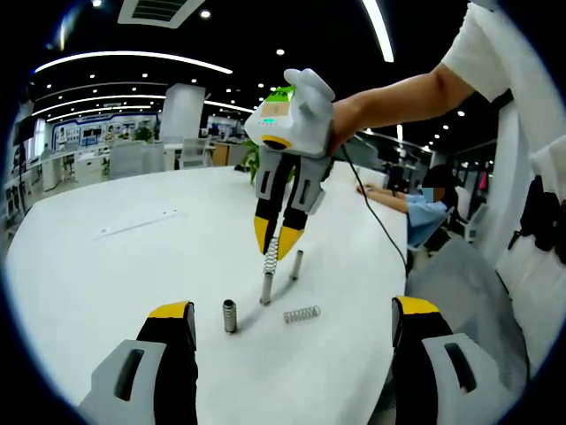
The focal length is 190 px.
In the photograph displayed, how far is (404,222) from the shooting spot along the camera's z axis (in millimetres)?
783

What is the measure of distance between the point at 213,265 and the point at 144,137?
316.4 cm

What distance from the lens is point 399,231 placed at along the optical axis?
66.0 cm

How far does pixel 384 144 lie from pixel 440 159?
6.197 ft

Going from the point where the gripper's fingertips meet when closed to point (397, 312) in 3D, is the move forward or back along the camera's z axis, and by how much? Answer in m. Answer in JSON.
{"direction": "back", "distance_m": 0.033}

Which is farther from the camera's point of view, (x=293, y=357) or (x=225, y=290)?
(x=225, y=290)

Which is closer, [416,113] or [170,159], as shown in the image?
[416,113]

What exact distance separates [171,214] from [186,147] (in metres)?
2.721

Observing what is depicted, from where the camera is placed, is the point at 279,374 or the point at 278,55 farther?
the point at 278,55

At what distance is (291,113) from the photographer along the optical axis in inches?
5.40

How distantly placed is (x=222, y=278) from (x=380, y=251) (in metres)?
0.419

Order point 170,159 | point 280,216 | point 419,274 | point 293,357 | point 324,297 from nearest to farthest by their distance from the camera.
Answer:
point 293,357
point 324,297
point 419,274
point 280,216
point 170,159

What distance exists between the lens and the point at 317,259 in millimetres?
401

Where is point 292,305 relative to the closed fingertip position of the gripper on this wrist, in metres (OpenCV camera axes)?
(0.000, 0.082, 0.153)

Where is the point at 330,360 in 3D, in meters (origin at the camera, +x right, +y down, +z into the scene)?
(0.051, 0.185, 0.182)

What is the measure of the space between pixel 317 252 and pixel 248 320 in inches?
9.65

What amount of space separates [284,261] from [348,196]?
0.793m

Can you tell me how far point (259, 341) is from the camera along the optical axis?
19.9 centimetres

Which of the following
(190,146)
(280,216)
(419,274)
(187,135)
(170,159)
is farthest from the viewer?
(187,135)

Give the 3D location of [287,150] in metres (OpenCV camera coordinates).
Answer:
(-0.002, -0.069, 0.194)

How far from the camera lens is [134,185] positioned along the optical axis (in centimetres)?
62.3

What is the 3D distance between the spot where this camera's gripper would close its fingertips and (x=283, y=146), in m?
0.131

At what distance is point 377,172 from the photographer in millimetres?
1537

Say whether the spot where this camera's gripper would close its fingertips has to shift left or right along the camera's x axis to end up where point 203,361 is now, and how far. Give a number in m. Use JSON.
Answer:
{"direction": "left", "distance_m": 0.104}

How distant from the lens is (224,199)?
64.3cm

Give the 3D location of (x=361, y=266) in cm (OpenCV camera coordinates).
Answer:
(16.4, 11.9, 40.0)

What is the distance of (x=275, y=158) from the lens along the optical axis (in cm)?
21.1
